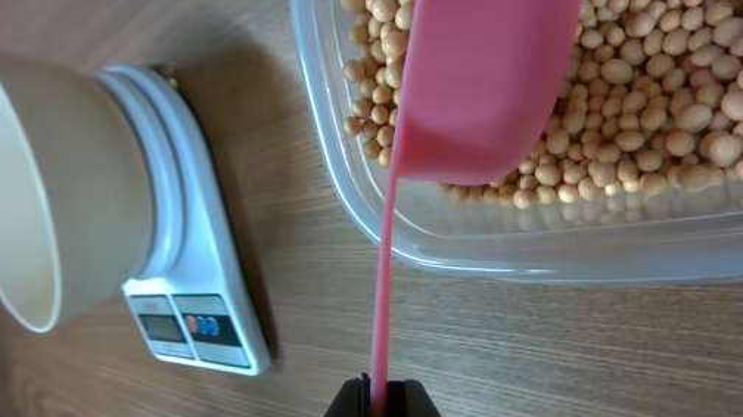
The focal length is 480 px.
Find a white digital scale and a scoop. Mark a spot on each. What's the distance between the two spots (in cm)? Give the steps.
White digital scale: pixel (187, 293), depth ≈ 32.6 cm
Scoop: pixel (493, 36), depth ≈ 10.6 cm
Offset across the image ≈ 18.1 cm
Depth offset = 32.6 − 10.6 = 22.0 cm
Distance = √(offset across the image² + depth offset²) = √(18.1² + 22.0²) = 28.5 cm
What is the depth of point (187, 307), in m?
0.333
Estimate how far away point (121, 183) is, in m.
0.260
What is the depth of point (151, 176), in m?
0.279
